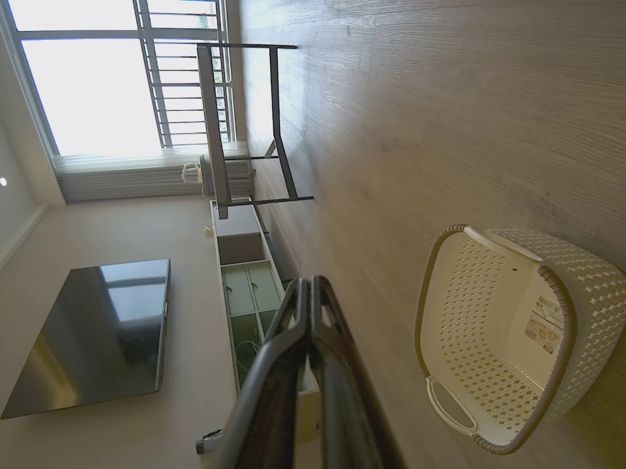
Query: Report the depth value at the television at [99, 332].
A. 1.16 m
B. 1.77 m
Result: B
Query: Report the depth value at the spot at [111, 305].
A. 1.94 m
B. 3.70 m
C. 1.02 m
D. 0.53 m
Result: A
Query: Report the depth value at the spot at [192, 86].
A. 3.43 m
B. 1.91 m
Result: A
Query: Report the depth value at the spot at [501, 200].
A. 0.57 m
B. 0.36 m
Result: A
